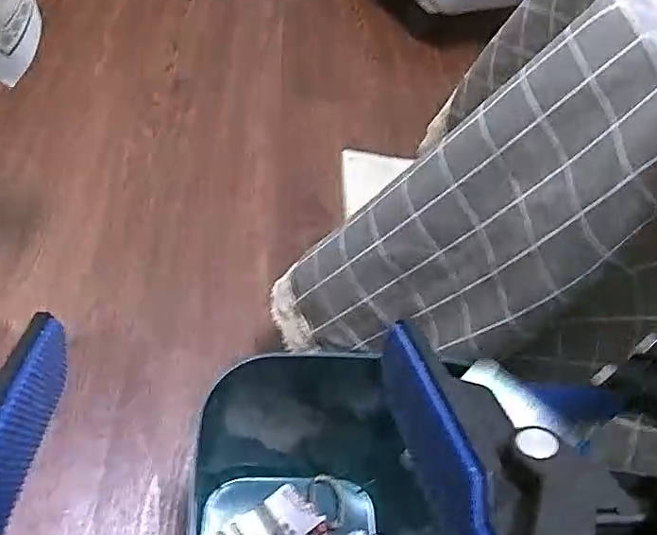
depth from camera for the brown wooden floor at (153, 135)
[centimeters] 83.6 cm
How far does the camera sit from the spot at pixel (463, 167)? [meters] 0.379 m
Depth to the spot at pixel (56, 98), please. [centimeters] 82.8 cm
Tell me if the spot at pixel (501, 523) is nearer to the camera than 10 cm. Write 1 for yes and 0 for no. 1
